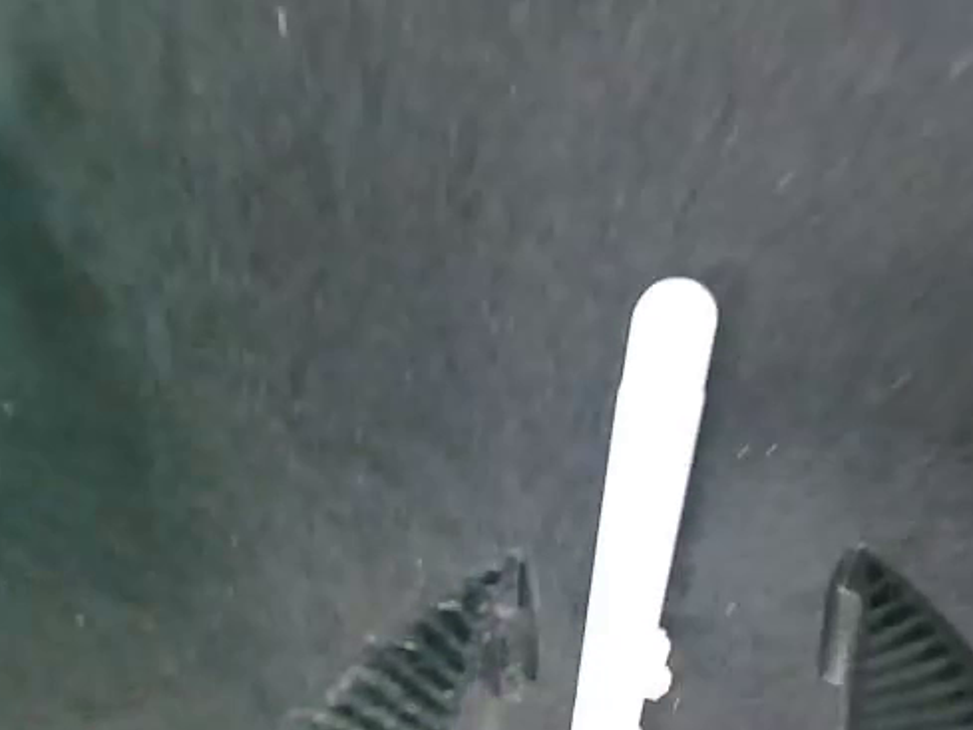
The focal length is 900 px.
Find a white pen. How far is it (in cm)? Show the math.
Pixel: (635, 597)
Opposite edges: (589, 599), (664, 609)
Span in the image = √((664 − 589)² + (609 − 599)²) = 76 px
Actual span ≈ 1.3 cm
Depth = focal length × actual span ÷ span in the image = 900 × 1.3 ÷ 76 = 15.4 cm
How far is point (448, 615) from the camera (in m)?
0.117
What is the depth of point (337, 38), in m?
0.117
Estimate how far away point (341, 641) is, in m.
0.172
